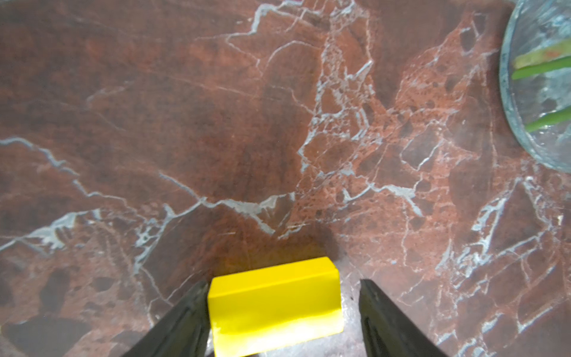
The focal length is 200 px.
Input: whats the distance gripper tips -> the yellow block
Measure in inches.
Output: 0.4 inches
